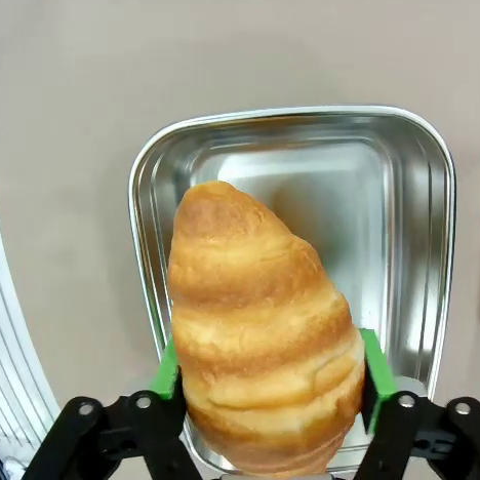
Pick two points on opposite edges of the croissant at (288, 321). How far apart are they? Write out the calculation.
True size ≈ 5.1 cm
Endpoints: (175, 342), (350, 311)
Size in pixels = √((350 - 175)² + (342 - 311)²) = 178 px
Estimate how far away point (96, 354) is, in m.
0.226
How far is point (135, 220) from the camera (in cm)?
13.9
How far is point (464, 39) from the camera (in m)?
0.162
